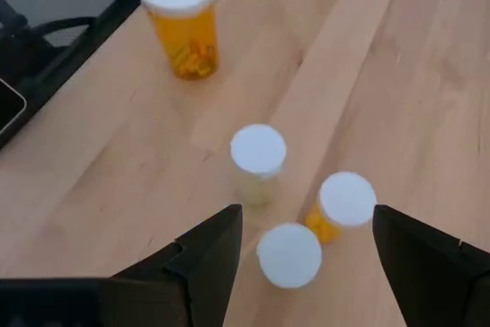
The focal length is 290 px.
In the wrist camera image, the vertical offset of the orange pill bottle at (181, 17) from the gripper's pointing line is 77 mm up.
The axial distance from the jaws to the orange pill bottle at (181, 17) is 94 mm.
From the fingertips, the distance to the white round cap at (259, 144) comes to 48 mm.
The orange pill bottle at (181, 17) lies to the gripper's left.
